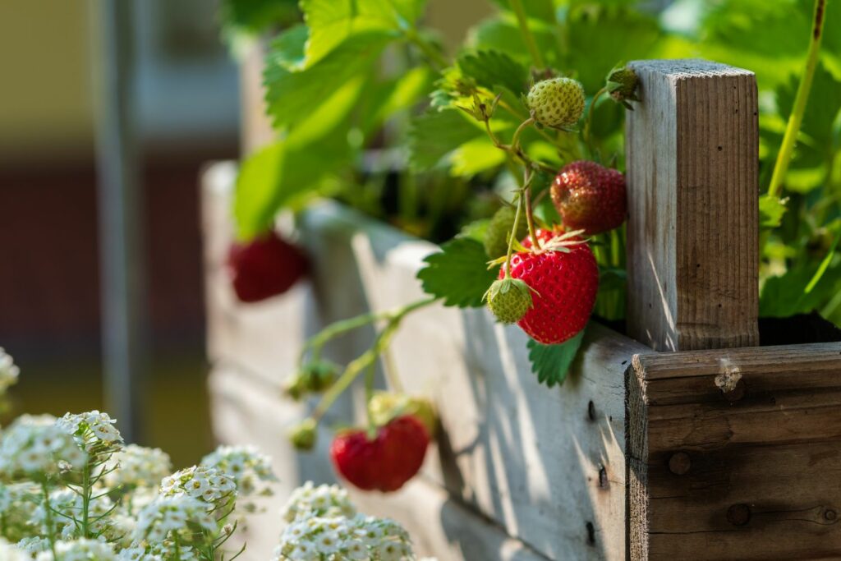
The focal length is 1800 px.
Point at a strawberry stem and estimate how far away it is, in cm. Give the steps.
Pixel: (369, 354)
Edge pixels: (311, 416), (432, 296)
Apparent size = sqrt((432 - 311)^2 + (416 - 296)^2) = 170 px
Actual size: about 7.0 cm
Depth = focal length * actual size / apparent size = 1800 * 7.0 / 170 = 74.1 cm
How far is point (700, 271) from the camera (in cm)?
58.4
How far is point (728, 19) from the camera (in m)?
0.74
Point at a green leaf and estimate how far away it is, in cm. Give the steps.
Pixel: (315, 78)
Edge pixels: (267, 106), (386, 39)
Apparent size = sqrt((386 - 267)^2 + (106 - 39)^2) = 137 px
Actual size: about 5.4 cm
Depth = focal length * actual size / apparent size = 1800 * 5.4 / 137 = 70.9 cm
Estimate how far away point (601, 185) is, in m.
0.60
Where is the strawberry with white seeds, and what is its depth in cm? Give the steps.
Pixel: (557, 286)
Edge pixels: (554, 344), (559, 235)
Apparent size = sqrt((559 - 554)^2 + (344 - 235)^2) = 109 px
Actual size: about 3.6 cm
Depth = focal length * actual size / apparent size = 1800 * 3.6 / 109 = 59.4 cm
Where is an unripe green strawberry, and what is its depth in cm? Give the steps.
Pixel: (401, 408)
Edge pixels: (369, 403), (436, 416)
Apparent size = sqrt((436 - 369)^2 + (416 - 403)^2) = 68 px
Actual size: about 2.9 cm
Depth = focal length * actual size / apparent size = 1800 * 2.9 / 68 = 76.8 cm
